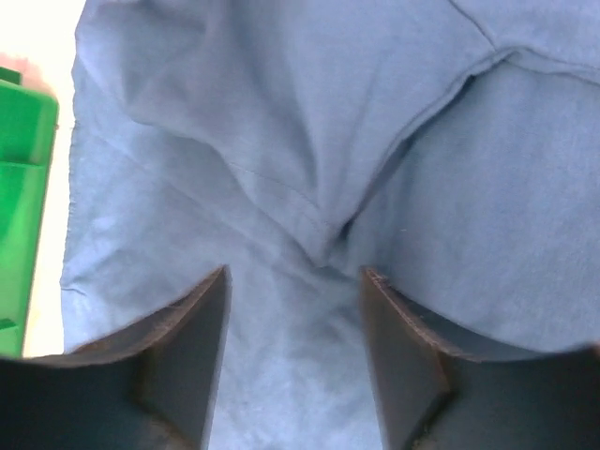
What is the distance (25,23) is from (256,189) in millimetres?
253

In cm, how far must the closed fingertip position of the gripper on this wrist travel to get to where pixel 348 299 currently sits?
2.9

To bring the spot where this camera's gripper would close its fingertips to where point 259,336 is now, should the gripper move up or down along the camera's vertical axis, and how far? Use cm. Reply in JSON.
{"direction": "down", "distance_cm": 3.5}

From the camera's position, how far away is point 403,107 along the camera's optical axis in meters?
0.14

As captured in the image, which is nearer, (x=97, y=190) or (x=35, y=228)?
(x=97, y=190)

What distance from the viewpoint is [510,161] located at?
127 millimetres

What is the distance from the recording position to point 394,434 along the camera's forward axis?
0.10m

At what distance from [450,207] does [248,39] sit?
11.7 centimetres

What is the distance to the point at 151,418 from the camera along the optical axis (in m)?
0.07

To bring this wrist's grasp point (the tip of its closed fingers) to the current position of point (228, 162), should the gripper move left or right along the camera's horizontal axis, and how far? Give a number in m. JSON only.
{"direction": "left", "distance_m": 0.033}

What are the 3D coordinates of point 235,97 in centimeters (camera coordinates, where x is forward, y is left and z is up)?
(17.4, 3.0, 6.1)

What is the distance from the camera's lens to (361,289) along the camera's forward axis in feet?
0.47

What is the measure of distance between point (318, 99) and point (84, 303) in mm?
200

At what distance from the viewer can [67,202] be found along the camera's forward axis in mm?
258

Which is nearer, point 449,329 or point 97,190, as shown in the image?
point 449,329

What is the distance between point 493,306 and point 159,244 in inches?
6.74

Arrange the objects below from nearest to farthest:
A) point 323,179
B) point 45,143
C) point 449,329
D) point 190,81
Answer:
point 449,329 → point 323,179 → point 190,81 → point 45,143

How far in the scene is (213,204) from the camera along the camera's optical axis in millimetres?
194

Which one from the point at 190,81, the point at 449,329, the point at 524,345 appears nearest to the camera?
the point at 449,329

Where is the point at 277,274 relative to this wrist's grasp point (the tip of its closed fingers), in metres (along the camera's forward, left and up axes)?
(0.029, 0.008, -0.003)

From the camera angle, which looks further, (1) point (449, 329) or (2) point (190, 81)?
(2) point (190, 81)

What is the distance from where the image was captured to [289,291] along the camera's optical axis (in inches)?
6.91

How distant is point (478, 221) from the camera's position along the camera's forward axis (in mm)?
133

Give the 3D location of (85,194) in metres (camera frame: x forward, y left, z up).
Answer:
(0.242, 0.141, 0.021)

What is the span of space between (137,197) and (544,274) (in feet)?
0.68

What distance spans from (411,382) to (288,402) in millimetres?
111

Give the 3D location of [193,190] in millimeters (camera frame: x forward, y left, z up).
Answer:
(199, 57, 19)
